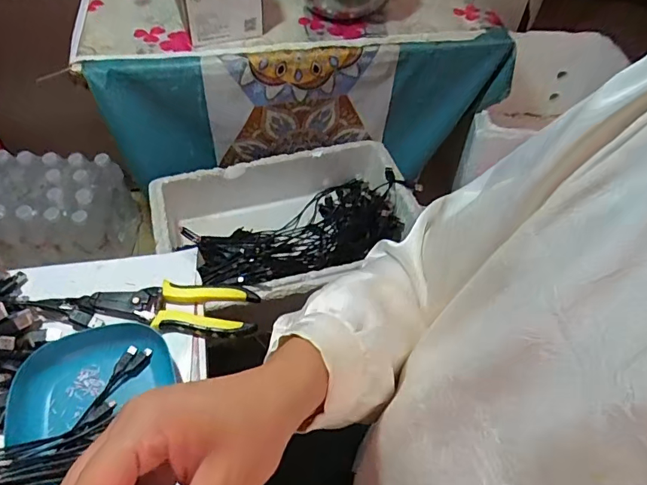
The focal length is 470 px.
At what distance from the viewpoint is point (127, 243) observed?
1.129 m

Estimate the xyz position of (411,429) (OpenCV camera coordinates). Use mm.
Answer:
(51, 113, 289)

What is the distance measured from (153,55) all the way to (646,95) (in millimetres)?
673

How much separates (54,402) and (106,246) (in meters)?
0.604

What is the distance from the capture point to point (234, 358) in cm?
55.4

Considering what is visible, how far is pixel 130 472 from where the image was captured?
19.3 centimetres

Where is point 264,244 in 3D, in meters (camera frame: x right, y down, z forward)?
(-0.097, 0.004, 0.754)

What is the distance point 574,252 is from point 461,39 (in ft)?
2.267

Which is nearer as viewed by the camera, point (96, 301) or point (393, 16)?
point (96, 301)

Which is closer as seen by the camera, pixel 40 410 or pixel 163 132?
pixel 40 410

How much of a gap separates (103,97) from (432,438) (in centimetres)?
69.2

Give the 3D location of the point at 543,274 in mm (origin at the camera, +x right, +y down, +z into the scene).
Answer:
(107, 16, 243)

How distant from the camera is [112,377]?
1.382ft

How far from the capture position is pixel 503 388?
24.6cm

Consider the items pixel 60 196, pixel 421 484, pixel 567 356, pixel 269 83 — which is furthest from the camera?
pixel 60 196

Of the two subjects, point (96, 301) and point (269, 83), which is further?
point (269, 83)

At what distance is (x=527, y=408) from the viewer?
233mm

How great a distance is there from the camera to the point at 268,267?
71.4 centimetres

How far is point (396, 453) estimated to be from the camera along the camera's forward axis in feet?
0.979

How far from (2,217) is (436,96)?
88.0cm

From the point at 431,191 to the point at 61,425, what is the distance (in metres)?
0.938

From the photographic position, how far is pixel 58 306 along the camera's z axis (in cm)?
46.1

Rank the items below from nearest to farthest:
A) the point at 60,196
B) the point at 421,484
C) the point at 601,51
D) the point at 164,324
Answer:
1. the point at 421,484
2. the point at 164,324
3. the point at 60,196
4. the point at 601,51
